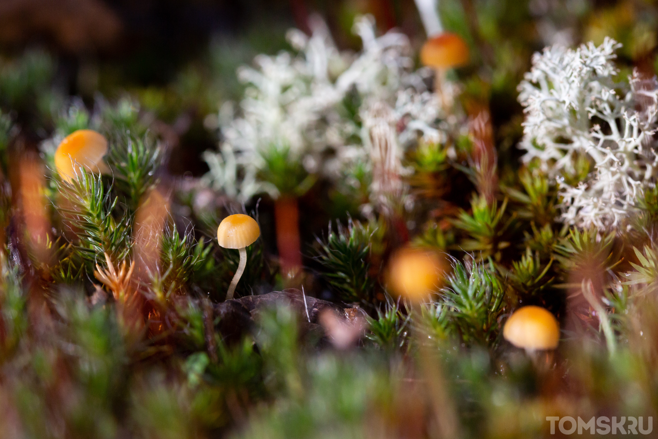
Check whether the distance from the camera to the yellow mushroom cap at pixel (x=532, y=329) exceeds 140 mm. no
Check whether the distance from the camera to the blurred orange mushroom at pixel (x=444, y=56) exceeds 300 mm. no
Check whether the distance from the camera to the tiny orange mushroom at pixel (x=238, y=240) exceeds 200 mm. no
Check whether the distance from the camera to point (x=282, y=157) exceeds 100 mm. yes
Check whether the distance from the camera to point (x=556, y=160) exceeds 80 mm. yes
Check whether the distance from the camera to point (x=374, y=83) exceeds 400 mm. no
